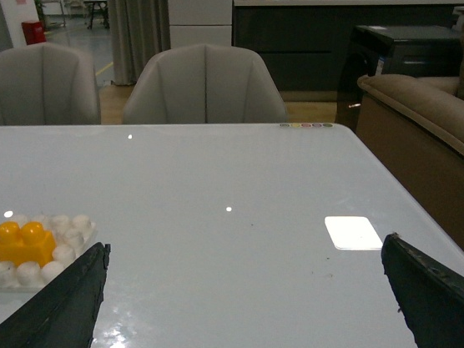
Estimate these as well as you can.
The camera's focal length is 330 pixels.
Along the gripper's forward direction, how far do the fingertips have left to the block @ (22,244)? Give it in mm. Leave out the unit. 237
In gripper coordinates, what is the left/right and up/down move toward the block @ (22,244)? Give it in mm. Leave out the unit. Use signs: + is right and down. (-237, 218)
